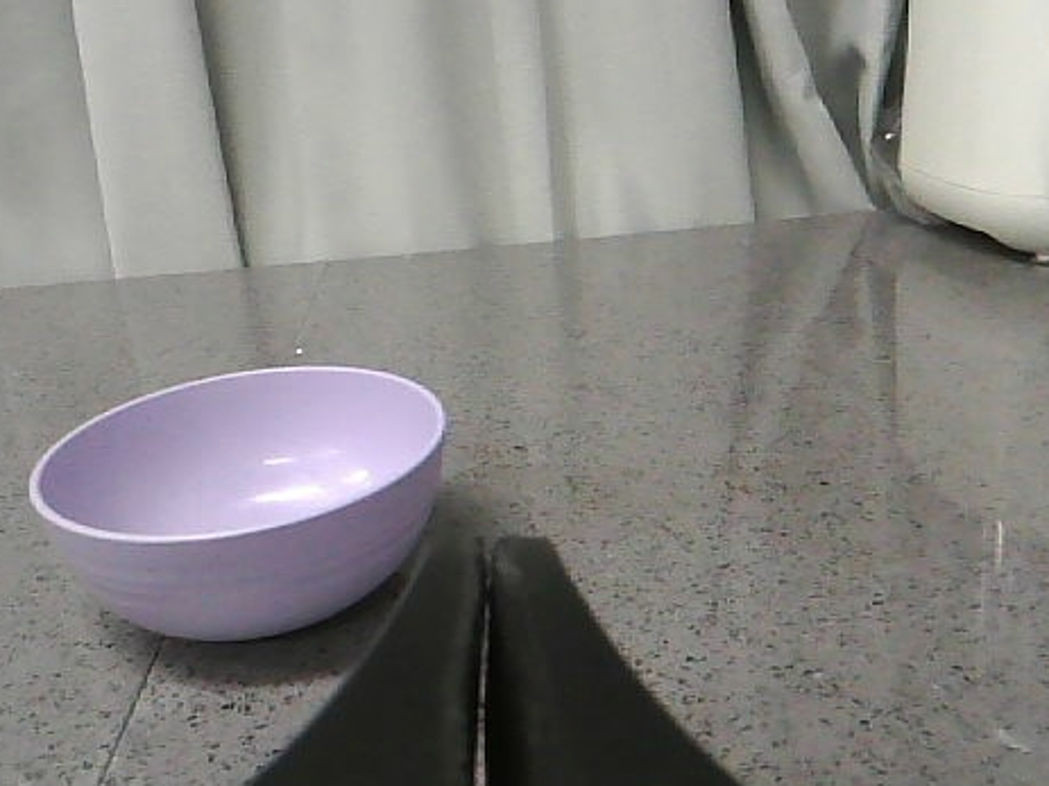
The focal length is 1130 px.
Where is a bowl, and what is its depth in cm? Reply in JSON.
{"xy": [232, 506], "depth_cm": 41.8}
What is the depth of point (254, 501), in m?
0.421
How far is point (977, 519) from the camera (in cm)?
40.0
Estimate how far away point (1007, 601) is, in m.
0.351
